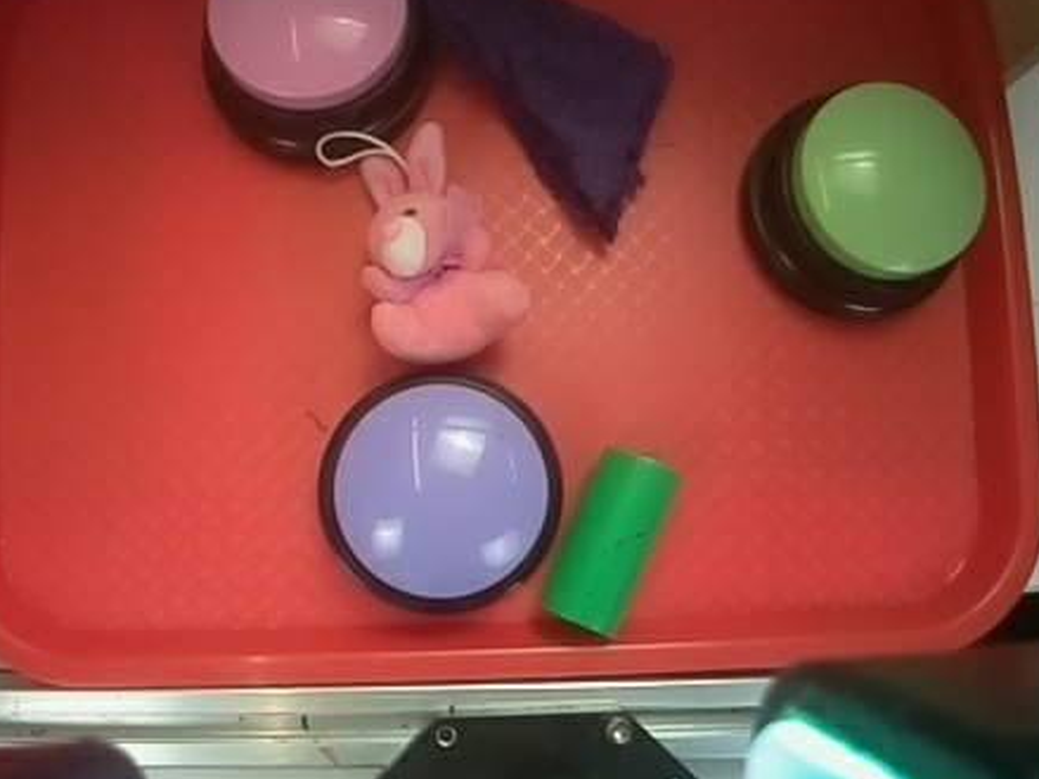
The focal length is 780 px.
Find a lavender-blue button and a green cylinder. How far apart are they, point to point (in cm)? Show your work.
Lavender-blue button: pixel (436, 488), depth ≈ 25.0 cm
Green cylinder: pixel (609, 543), depth ≈ 26.2 cm
Gap in the image plane ≈ 6.0 cm
Depth gap = 26.2 − 25.0 = 1.2 cm
Total distance = √(gap in the image plane² + depth gap²) = √(6.0² + 1.2²) = 6.1 cm
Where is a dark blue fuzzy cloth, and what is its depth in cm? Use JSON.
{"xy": [566, 72], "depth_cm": 27.6}
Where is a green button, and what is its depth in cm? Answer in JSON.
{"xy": [883, 176], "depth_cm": 25.8}
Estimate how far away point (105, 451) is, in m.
0.283
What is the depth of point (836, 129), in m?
0.258
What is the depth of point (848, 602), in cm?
28.7
